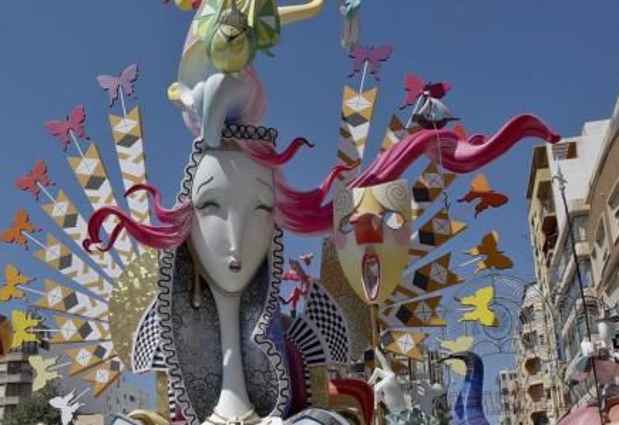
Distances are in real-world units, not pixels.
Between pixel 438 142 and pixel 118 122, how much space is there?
5.41 metres

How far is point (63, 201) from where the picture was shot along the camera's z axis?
493 inches

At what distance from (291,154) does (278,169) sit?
31 cm

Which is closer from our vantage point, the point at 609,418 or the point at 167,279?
the point at 609,418

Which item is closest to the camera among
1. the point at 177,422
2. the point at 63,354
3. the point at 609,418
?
the point at 609,418

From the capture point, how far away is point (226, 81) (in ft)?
37.1

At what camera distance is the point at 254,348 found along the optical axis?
1118cm

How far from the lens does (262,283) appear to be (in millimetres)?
11399

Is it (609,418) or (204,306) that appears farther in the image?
(204,306)

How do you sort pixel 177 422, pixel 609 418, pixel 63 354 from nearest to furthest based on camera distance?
pixel 609 418 < pixel 177 422 < pixel 63 354

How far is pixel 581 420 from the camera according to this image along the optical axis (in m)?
7.53

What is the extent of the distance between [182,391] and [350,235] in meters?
3.08

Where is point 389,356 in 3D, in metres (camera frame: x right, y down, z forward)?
(1.21, 2.19, 12.58)

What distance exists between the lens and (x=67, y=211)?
12.5 m

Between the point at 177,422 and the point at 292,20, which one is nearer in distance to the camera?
the point at 177,422

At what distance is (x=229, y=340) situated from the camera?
11.1 m

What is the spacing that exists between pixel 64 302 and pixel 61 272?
1.43 feet

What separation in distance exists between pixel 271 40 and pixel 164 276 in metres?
3.51

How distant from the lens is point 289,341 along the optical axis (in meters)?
12.0

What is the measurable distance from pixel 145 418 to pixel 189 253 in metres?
2.27

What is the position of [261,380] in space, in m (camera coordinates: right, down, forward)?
(-0.65, 2.25, 11.08)

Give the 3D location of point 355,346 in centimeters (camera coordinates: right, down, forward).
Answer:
(68, 201, 1247)

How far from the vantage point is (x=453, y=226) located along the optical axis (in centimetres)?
1241
